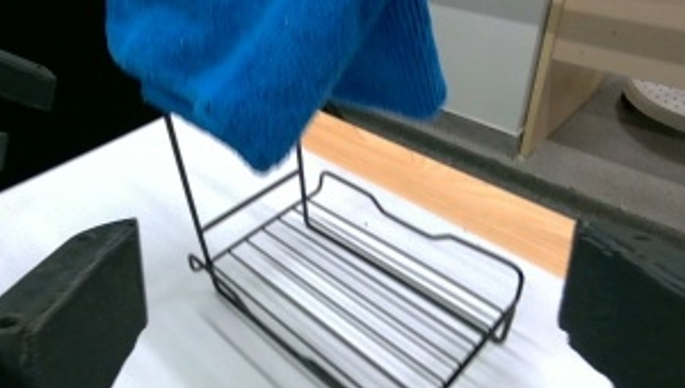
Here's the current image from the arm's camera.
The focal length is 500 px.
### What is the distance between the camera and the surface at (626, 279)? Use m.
about 0.079 m

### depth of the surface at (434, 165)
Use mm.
about 560 mm

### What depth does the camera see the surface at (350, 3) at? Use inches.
about 6.0 in

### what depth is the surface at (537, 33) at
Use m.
about 1.361 m

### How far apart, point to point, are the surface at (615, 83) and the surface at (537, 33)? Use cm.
about 75.6 cm

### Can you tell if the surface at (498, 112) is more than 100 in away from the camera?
no

